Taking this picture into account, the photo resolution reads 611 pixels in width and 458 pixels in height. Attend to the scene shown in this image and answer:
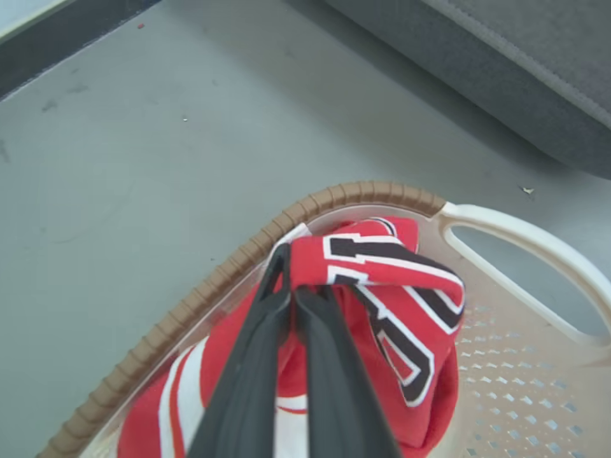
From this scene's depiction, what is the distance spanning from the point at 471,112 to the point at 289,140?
0.216 meters

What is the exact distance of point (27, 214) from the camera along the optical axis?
0.851 ft

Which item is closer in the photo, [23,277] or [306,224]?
[306,224]

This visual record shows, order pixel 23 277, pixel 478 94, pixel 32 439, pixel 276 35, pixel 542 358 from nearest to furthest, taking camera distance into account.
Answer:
pixel 542 358, pixel 32 439, pixel 23 277, pixel 478 94, pixel 276 35

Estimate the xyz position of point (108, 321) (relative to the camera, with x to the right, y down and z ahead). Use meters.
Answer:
(-0.162, 0.077, 0.245)

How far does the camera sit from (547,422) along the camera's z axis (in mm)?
190

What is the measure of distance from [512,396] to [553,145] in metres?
0.226

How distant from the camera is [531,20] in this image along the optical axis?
0.736 feet

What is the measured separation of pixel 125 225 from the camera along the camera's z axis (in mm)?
269

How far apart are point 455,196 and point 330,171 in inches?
5.21

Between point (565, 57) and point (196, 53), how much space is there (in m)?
0.339

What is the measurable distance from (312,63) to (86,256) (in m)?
0.304

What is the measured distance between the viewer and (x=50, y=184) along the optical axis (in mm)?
270

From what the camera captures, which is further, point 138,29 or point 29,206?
point 138,29

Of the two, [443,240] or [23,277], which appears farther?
[23,277]

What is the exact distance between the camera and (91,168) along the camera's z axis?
279mm

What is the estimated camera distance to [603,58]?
0.212 metres

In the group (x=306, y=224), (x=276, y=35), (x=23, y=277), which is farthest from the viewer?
(x=276, y=35)

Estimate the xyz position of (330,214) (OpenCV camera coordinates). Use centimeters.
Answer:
(1.2, -0.7, 15.7)

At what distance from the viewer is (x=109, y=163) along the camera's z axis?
0.283m

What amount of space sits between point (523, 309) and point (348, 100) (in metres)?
0.261

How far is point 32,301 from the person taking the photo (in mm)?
240

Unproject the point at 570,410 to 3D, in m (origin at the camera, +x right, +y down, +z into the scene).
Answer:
(0.152, 0.104, 0.176)
